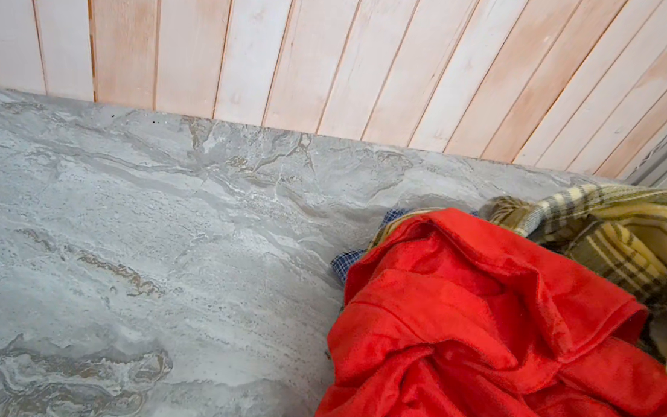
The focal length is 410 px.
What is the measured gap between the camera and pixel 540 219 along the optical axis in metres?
0.326

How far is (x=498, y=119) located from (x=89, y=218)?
0.567m

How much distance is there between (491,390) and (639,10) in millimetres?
581

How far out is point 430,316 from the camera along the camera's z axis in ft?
0.741

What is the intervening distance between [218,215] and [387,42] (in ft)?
0.971

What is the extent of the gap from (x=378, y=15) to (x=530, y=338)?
0.382 meters

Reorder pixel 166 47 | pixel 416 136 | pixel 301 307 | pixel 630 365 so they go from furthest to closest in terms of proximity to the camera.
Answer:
1. pixel 416 136
2. pixel 166 47
3. pixel 301 307
4. pixel 630 365

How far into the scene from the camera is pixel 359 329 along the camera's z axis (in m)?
0.231

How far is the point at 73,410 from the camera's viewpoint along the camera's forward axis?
23.0cm

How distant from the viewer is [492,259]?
0.834 ft

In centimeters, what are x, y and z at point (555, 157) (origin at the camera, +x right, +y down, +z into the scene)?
(36.7, -7.8, 72.7)

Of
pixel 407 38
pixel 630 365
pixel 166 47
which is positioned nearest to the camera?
pixel 630 365

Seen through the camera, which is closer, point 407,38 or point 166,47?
point 166,47

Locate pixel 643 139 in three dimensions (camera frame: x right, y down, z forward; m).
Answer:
(0.523, -0.108, 0.755)

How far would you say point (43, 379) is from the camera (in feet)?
0.770

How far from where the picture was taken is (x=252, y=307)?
1.066 ft

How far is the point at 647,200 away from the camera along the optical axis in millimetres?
306

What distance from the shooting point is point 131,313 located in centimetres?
28.5

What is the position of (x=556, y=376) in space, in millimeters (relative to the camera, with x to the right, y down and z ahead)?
(120, 86, 231)

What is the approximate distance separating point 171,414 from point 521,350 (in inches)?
8.49

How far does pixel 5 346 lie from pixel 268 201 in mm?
245

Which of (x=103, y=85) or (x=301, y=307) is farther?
(x=103, y=85)

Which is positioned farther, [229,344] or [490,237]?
[229,344]
